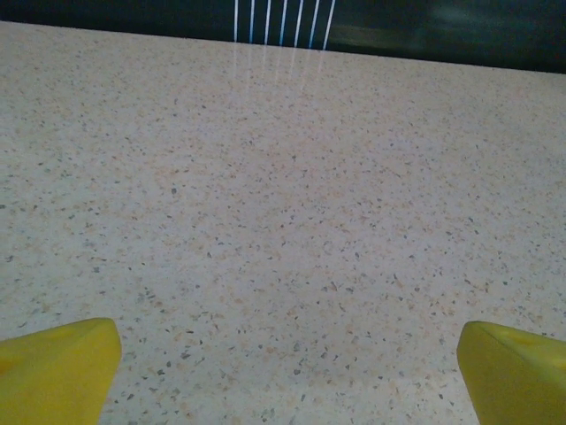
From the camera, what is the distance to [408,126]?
326 mm

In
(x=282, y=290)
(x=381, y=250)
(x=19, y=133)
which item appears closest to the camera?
(x=282, y=290)

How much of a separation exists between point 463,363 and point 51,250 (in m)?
0.20

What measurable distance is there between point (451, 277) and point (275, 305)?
0.369 ft

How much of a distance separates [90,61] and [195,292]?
0.919ft

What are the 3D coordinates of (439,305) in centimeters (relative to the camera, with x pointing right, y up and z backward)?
(9.0, -5.4, -19.8)

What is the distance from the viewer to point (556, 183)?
11.60 inches

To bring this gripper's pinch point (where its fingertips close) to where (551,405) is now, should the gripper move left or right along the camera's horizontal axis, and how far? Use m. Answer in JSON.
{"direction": "right", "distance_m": 0.048}

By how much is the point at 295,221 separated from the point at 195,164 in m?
0.09

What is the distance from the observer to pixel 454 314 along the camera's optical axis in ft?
0.64

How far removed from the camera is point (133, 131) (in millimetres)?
269

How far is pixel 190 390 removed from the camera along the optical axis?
5.99 inches

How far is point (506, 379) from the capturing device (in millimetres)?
74

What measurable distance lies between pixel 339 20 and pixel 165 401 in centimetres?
42.8

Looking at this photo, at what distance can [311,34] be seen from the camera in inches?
16.56

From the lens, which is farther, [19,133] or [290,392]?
[19,133]

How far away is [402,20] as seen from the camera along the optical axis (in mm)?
420

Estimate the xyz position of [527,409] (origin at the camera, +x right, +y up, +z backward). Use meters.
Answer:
(0.049, -0.039, -0.068)

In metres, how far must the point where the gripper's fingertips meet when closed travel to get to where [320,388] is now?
0.08

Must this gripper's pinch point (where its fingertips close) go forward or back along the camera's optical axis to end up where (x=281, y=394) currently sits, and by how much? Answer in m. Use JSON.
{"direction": "forward", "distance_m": 0.063}

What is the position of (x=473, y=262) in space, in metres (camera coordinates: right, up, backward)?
(0.124, -0.033, -0.223)

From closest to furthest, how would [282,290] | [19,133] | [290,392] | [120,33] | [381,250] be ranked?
[290,392] → [282,290] → [381,250] → [19,133] → [120,33]

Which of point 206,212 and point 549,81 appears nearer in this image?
point 206,212

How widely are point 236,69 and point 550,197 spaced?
31.1 centimetres

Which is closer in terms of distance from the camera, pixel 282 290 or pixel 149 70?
pixel 282 290

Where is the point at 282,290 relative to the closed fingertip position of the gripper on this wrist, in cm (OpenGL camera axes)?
(-0.1, -1.0, -9.9)

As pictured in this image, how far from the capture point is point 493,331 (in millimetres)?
81
